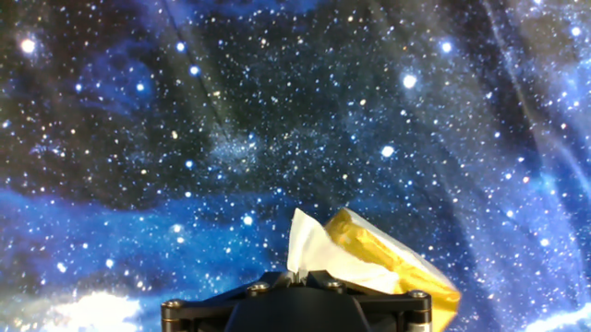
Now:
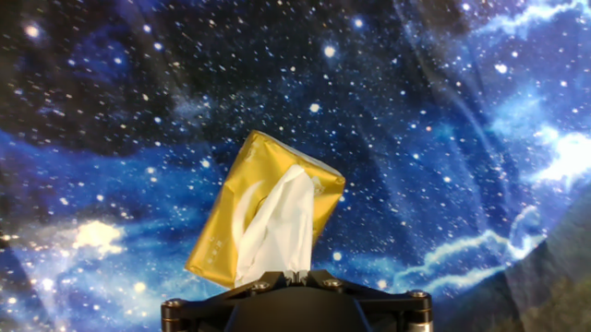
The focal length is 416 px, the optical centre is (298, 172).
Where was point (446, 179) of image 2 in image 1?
[543, 242]
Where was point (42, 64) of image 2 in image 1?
[38, 88]
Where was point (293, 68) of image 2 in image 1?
[363, 101]
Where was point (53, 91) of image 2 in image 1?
[51, 125]
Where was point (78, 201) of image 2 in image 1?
[81, 267]
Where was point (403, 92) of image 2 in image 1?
[497, 134]
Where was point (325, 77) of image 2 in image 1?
[402, 113]
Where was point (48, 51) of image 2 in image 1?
[48, 72]
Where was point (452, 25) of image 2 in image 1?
[557, 53]
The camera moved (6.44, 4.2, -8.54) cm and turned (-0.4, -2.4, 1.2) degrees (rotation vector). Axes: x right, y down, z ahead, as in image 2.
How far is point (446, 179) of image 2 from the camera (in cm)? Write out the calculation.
Same point in image 1: (543, 242)
Lens distortion: small
Corrected for the turn = (543, 242) rotated by (0.4, 2.4, -1.2) degrees = (568, 235)
Parallax in x = 568 - 446 = 122 px
Pixels from centre = 568 - 298 = 270 px
Depth = (focal length * move right - pixels from centre * move ahead) / parallax = (416 * 6.44 - 270 * (-8.54)) / 122 = (2679.04 - (-2305.8)) / 122 = 4984.84 / 122 = 40.9 cm
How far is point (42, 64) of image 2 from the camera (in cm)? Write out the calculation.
Same point in image 1: (38, 88)
Lens distortion: small
Corrected for the turn = (38, 88) rotated by (0.4, 2.4, -1.2) degrees = (60, 92)
Parallax in y = 92 - 64 = 28 px
Pixels from centre = 92 - 172 = -80 px
Depth = (focal length * move down - pixels from centre * move ahead) / parallax = (416 * 4.2 - (-80) * (-8.54)) / 28 = (1747.2 - 683.2) / 28 = 1064 / 28 = 38.0 cm
